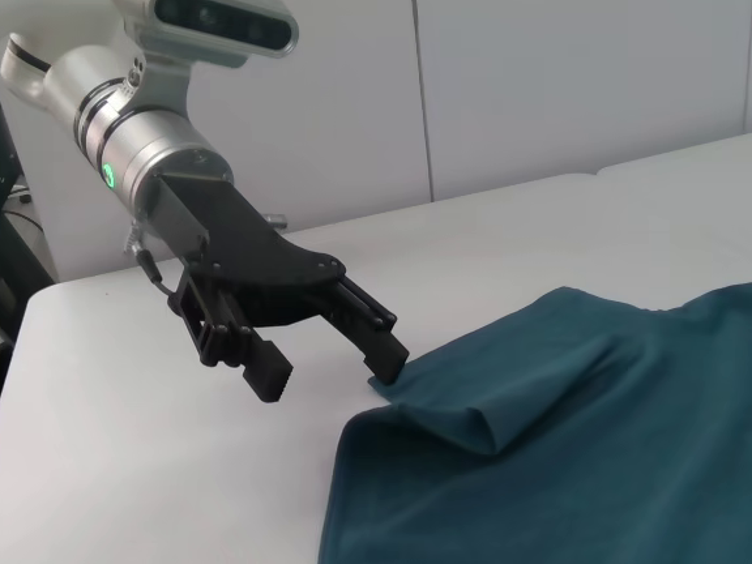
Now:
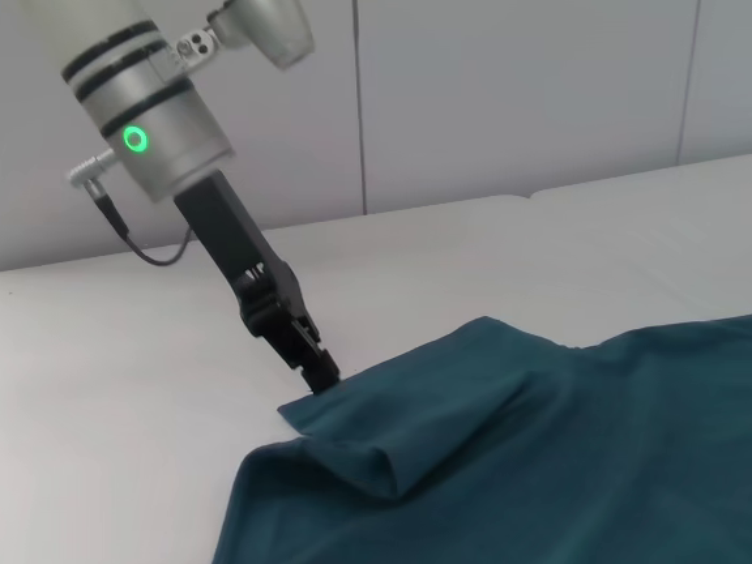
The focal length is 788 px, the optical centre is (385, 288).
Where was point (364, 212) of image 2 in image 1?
[432, 199]
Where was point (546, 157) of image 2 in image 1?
[608, 133]
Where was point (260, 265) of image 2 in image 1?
moved
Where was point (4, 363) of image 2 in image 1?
[107, 355]
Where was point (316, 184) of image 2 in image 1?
[383, 175]
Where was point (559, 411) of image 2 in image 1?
[647, 369]
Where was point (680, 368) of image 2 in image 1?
out of view
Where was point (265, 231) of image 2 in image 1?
[337, 223]
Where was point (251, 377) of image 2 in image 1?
[340, 355]
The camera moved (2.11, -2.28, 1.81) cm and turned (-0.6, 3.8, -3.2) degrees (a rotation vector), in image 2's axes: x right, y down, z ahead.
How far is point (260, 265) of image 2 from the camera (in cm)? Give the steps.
Match in image 1: it moved, so can't triangulate
Estimated depth: about 42.9 cm
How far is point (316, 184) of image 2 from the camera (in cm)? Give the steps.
Match in image 1: (383, 175)
Lens distortion: small
Corrected for the turn = (383, 175) rotated by (0.6, -3.8, 3.2) degrees = (337, 165)
Parallax in x = 337 - 316 = 21 px
Pixels from centre = 337 - 385 = -48 px
Depth = (focal length * move right - pixels from centre * move ahead) / parallax = (788 * 2.11 - (-48) * 1.81) / 21 = (1662.68 - (-86.88)) / 21 = 1749.56 / 21 = 83.3 cm
